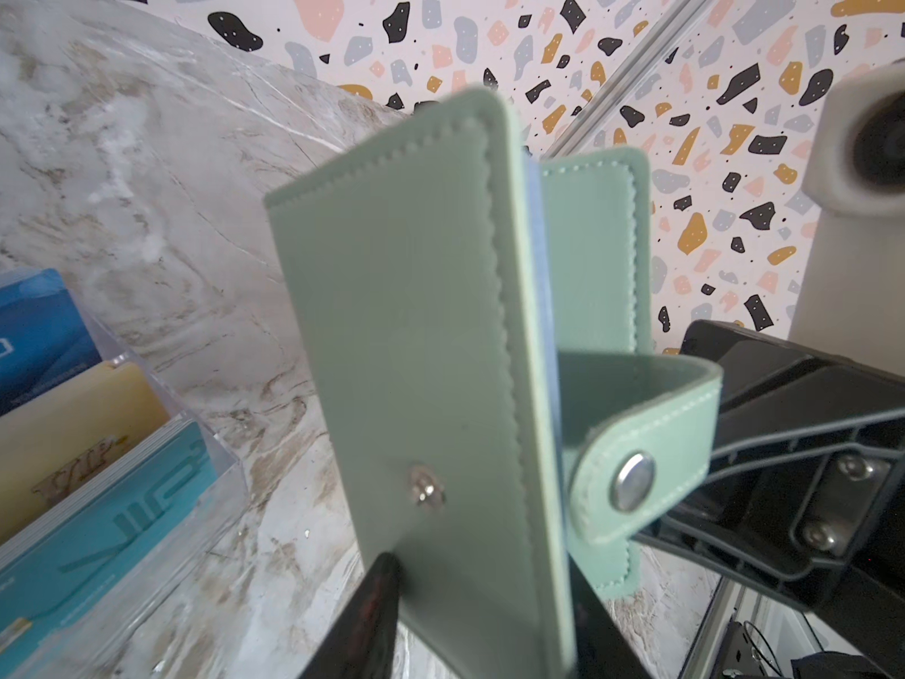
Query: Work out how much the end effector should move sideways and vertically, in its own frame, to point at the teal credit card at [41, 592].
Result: Left: 15.7 cm, then down: 4.7 cm
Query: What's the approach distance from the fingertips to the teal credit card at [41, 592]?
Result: Roughly 3.0 cm
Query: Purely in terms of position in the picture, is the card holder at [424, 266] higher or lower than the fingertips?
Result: Higher
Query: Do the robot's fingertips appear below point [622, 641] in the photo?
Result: No
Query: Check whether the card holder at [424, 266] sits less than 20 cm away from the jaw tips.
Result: Yes
